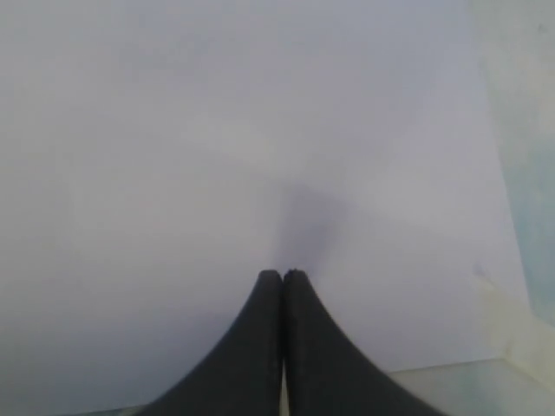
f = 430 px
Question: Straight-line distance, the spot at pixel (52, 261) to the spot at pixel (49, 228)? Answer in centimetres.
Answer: 1.0 cm.

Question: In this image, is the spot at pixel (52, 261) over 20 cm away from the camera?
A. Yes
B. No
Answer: B.

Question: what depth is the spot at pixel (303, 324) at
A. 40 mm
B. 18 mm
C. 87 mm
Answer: C.

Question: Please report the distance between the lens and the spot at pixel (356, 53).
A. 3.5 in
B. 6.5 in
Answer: B.

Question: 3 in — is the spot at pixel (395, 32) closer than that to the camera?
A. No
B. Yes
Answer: A.

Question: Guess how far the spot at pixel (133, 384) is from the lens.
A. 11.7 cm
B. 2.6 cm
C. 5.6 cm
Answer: A.

